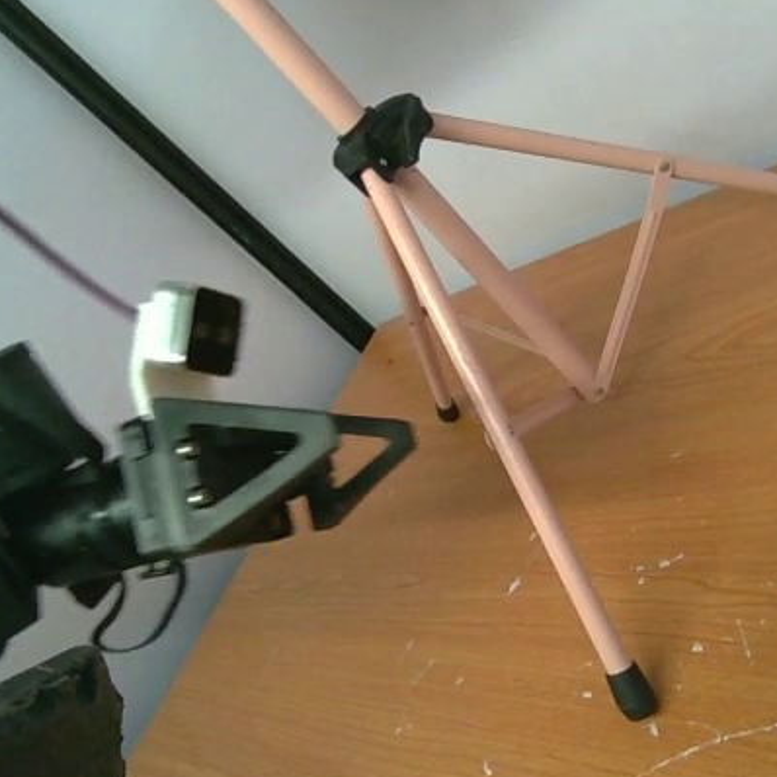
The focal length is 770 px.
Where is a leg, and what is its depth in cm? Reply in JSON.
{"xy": [631, 690], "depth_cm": 37.4}
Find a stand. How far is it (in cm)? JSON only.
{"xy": [379, 139], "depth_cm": 38.3}
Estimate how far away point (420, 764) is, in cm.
46.6
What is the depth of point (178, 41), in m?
0.763
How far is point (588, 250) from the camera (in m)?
0.735
